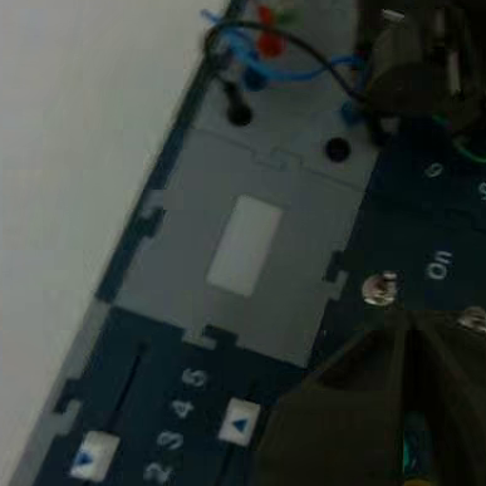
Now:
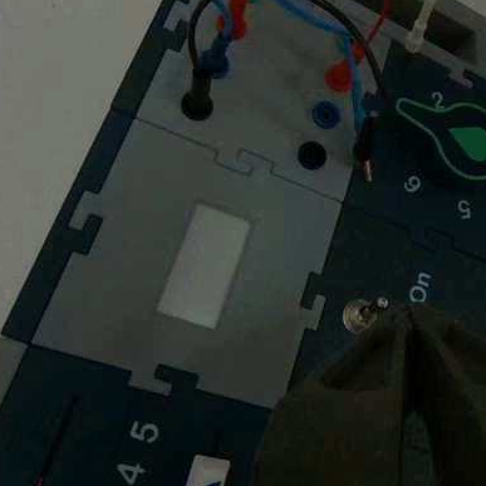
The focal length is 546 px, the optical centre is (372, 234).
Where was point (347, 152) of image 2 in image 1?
[370, 145]
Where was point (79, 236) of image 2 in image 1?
[148, 224]
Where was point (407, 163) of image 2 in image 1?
[428, 152]
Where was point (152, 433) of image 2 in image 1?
[200, 379]
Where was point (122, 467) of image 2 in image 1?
[176, 403]
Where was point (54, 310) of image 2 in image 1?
[129, 280]
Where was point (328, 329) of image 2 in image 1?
[349, 301]
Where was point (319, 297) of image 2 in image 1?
[342, 272]
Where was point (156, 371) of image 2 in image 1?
[204, 330]
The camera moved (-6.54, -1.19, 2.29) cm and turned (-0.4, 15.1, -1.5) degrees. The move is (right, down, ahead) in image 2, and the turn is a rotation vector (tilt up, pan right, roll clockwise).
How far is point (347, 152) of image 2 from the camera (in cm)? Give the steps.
Same point in image 1: (370, 145)
Lens distortion: small
Without the rotation = (370, 145) rotated by (0.4, -15.1, 1.5) degrees = (225, 136)
Shift in x = 225 - 347 = -122 px
Pixels from centre = 225 - 372 = -147 px
Depth = (focal length * move right - pixels from centre * move ahead) / shift = (546 * (-6.54) - (-147) * 2.29) / (-122) = (-3570.84 - (-336.63)) / (-122) = -3234.21 / (-122) = 26.5 cm
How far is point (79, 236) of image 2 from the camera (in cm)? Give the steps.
Same point in image 1: (148, 224)
Lens distortion: small
Without the rotation = (148, 224) rotated by (0.4, -15.1, 1.5) degrees = (-45, 209)
Shift in x = -45 - 79 = -124 px
Pixels from centre = -45 - 372 = -417 px
Depth = (focal length * move right - pixels from centre * move ahead) / shift = (546 * (-6.54) - (-417) * 2.29) / (-124) = (-3570.84 - (-954.93)) / (-124) = -2615.91 / (-124) = 21.1 cm
